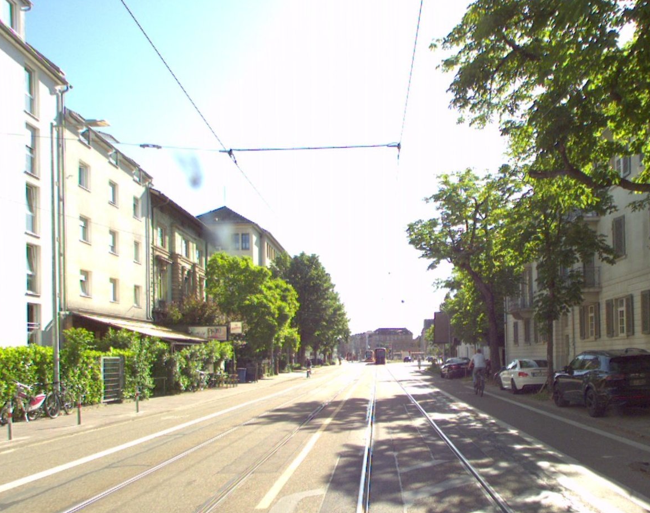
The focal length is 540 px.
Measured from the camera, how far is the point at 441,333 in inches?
2045

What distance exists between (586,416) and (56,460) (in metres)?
11.5

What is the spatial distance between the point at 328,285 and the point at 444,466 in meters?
64.0

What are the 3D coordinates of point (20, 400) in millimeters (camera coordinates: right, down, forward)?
(-7861, 3737, 14392)

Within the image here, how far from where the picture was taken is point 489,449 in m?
8.10

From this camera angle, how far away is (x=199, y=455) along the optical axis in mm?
8427

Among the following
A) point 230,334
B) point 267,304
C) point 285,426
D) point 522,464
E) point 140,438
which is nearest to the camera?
point 522,464

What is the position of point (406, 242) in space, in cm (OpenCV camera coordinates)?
(417, -65, 2750)

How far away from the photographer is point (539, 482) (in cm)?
591

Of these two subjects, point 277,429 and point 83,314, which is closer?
point 277,429

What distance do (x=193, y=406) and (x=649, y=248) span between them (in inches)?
719

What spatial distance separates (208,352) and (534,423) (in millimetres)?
21692

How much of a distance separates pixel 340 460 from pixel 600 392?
7575mm

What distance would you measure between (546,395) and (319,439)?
36.1 ft

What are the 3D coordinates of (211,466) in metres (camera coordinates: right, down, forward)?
(-1.62, 2.97, 7.54)

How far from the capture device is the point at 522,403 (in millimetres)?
15957

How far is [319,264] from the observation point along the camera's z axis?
74.1 metres

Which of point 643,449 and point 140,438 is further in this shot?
point 140,438

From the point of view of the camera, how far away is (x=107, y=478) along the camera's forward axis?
7085mm

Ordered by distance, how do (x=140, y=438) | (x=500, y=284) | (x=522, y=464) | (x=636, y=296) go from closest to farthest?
(x=522, y=464), (x=140, y=438), (x=636, y=296), (x=500, y=284)

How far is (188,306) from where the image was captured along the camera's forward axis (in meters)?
38.2

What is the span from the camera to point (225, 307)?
43.8 metres

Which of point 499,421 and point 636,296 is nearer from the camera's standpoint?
point 499,421
